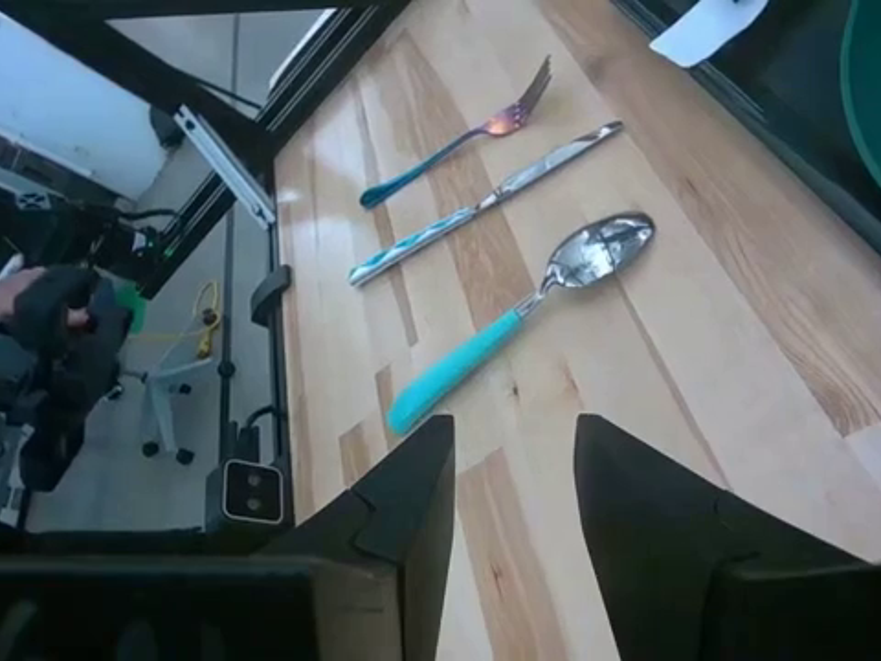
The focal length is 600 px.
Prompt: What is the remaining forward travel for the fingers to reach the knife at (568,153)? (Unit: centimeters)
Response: ~27.2 cm

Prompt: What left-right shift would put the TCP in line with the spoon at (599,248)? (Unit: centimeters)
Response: right by 6.2 cm

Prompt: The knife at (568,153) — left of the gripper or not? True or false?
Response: false

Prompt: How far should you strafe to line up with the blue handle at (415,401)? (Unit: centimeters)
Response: left by 3.6 cm

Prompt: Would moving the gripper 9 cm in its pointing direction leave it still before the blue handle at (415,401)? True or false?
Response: true

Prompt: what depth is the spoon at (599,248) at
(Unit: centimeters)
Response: ~30.6 cm

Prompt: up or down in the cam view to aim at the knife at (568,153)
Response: up

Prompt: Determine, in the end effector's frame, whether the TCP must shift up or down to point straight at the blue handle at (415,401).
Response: down

